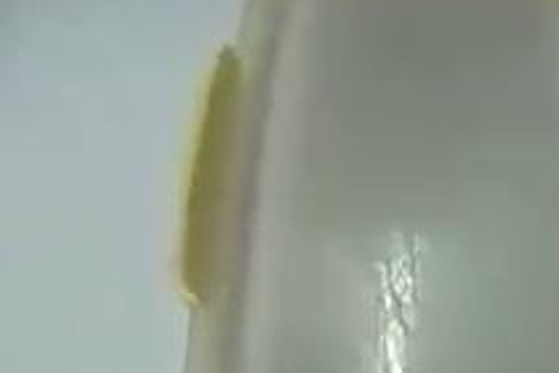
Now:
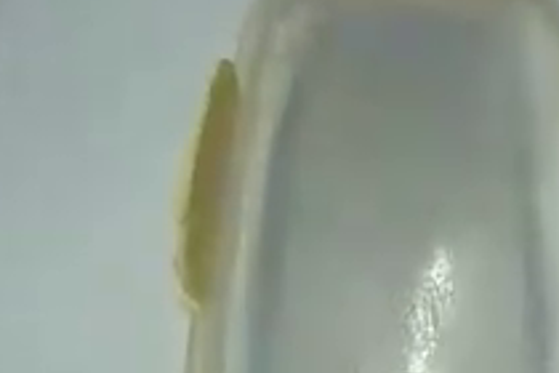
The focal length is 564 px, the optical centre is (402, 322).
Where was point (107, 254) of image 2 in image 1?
out of view
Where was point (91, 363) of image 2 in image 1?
out of view
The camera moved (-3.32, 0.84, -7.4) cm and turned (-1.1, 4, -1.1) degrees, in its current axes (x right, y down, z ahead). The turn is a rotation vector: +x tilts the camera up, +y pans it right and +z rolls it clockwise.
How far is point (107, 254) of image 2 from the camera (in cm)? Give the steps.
Same point in image 1: out of view, so can't triangulate
Depth by eye: about 20.7 cm
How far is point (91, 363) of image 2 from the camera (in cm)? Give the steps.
Same point in image 1: out of view, so can't triangulate
Depth by eye: about 19.8 cm
